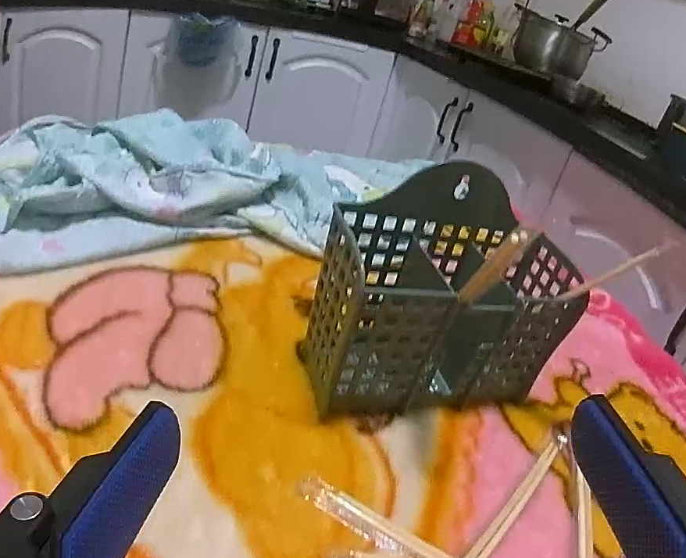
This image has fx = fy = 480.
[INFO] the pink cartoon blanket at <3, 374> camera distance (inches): 10.2
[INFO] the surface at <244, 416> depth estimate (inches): 11.7
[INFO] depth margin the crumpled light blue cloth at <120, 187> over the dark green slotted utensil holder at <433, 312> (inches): 6.3
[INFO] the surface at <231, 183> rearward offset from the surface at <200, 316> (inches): 4.1
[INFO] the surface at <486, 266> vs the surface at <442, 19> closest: surface at <486, 266>
